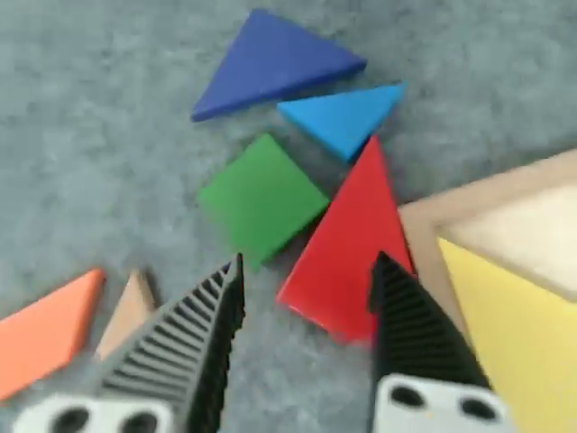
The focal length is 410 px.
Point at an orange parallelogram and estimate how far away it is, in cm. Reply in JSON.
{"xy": [45, 329], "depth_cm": 15.1}
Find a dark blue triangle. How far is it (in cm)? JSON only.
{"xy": [271, 63], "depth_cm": 15.2}
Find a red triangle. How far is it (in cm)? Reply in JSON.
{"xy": [347, 244], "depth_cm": 14.4}
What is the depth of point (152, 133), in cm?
16.2
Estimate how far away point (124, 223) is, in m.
0.160
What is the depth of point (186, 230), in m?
0.159
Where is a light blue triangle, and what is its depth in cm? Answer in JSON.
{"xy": [344, 116], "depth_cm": 14.8}
